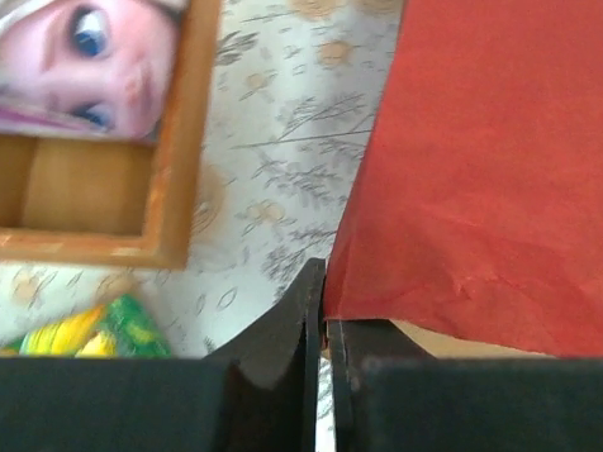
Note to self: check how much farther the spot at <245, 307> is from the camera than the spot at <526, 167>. 13.5 cm
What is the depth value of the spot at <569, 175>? 11.2 cm
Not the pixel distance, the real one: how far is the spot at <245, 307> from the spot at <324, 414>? 6.4 cm
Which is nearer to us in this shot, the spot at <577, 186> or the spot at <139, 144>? The spot at <577, 186>
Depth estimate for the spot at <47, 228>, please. 25.8 cm
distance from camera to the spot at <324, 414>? 23.2 cm
